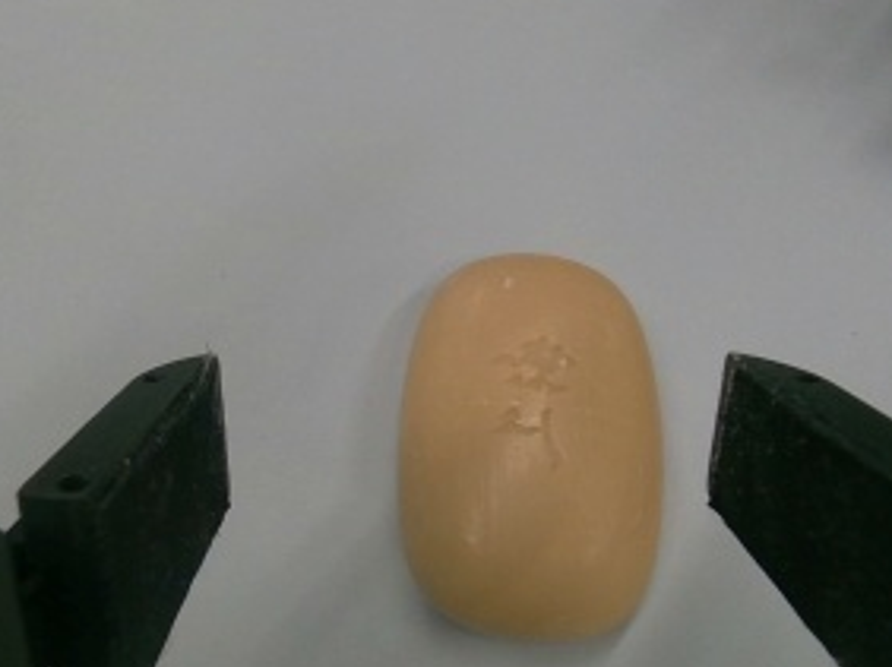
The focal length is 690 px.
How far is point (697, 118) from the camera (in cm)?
21.9
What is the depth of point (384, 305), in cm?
19.0
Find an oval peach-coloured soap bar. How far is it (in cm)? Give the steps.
Location: (526, 415)
Edges: (529, 257), (529, 636)
Apparent size = 636 - 257 = 379 px
Physical size ≈ 8.7 cm
Distance from the camera = focal length · physical size / apparent size = 690 · 8.7 / 379 = 15.8 cm
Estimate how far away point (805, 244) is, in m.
0.194
